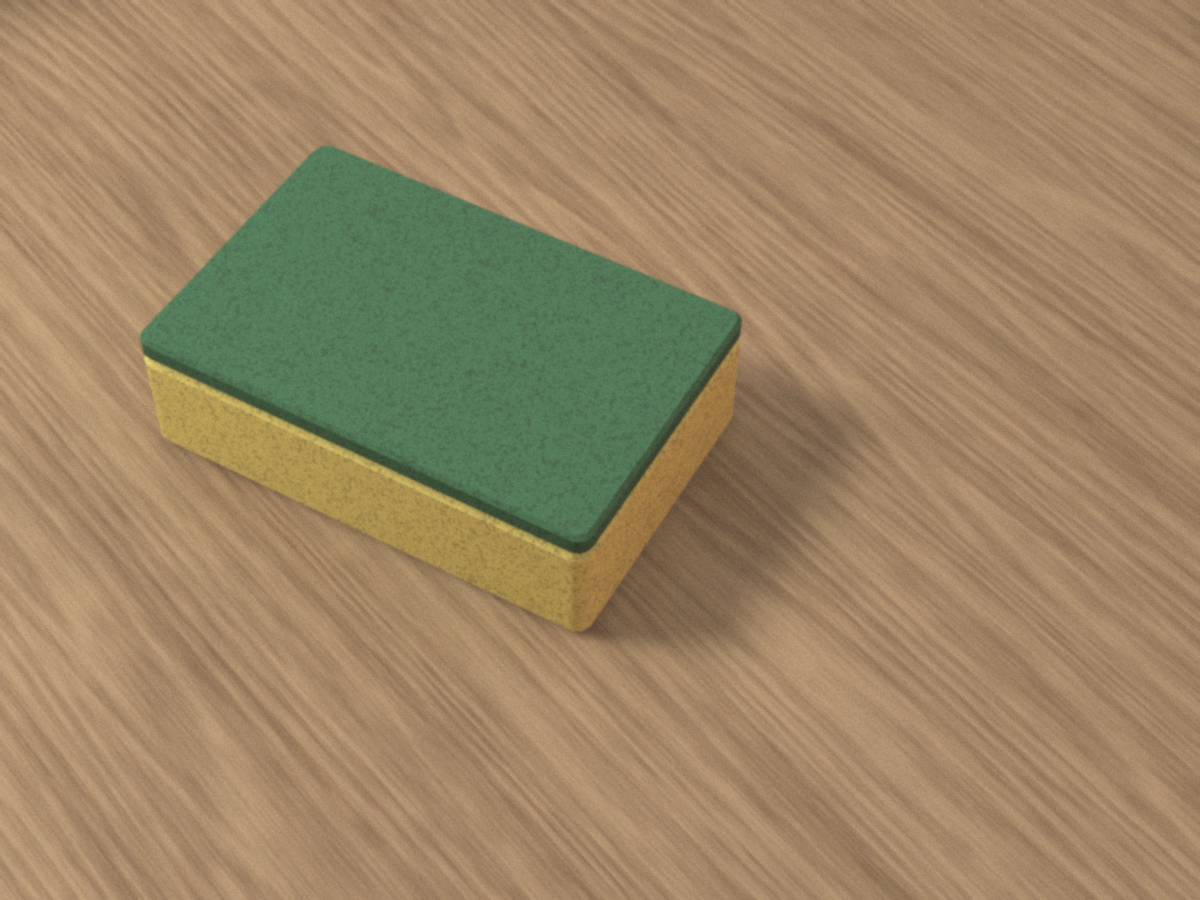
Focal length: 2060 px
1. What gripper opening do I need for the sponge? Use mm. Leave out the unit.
80
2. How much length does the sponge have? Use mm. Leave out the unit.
119
